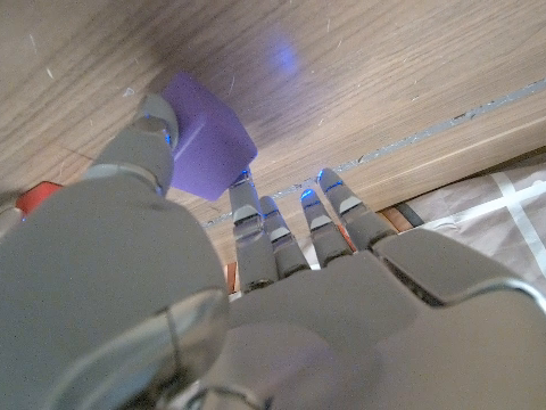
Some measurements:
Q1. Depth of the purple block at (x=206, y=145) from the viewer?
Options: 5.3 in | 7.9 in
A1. 5.3 in

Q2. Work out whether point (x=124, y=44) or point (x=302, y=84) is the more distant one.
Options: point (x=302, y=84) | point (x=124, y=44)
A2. point (x=302, y=84)

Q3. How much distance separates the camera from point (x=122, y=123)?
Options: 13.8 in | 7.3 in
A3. 7.3 in

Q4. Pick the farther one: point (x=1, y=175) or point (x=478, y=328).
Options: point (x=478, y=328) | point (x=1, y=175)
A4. point (x=1, y=175)

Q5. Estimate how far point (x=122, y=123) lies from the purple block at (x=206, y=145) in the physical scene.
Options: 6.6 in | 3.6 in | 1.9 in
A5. 3.6 in

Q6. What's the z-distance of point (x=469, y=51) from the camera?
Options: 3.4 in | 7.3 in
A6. 7.3 in

